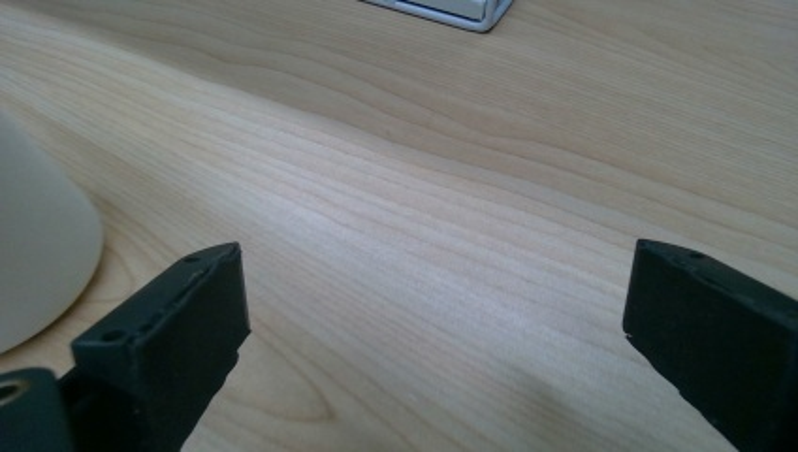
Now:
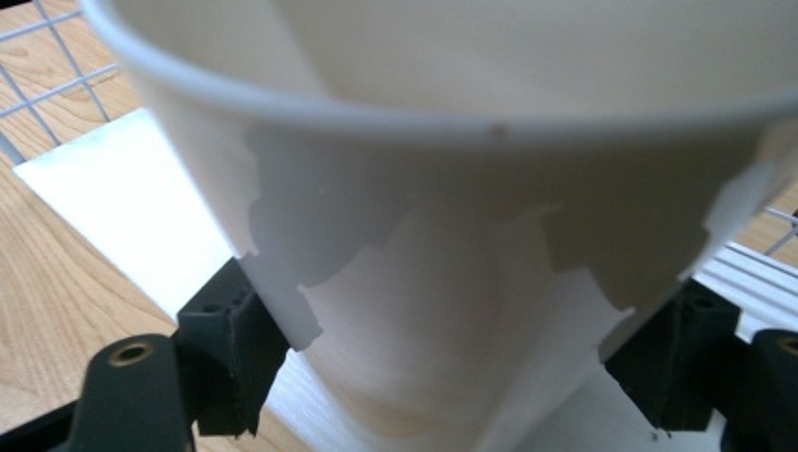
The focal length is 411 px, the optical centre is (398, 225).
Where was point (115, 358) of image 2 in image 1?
on the gripper
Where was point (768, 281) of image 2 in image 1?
out of view
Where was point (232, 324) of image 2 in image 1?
on the gripper
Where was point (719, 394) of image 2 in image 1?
on the gripper
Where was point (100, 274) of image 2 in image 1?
out of view
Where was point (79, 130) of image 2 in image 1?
out of view
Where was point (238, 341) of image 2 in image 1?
on the gripper
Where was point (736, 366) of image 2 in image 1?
on the gripper
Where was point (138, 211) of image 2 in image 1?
out of view
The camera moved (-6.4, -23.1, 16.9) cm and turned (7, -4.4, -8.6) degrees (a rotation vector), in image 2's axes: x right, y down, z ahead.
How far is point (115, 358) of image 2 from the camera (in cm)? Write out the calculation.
Match in image 1: it moves with the camera, so can't triangulate
Depth by eye: about 6.1 cm
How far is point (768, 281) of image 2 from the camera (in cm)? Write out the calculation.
Match in image 1: out of view, so can't triangulate
Depth by eye: about 15.7 cm
